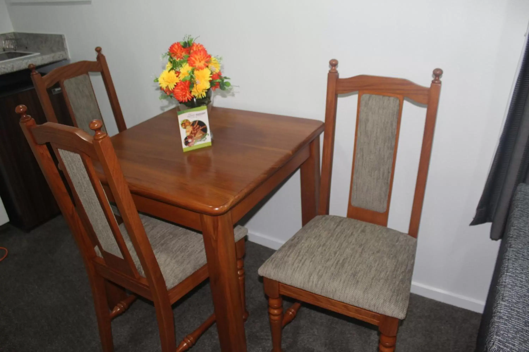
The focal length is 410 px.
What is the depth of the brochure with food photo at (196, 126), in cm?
156.8
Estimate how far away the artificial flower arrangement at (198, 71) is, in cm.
147.0
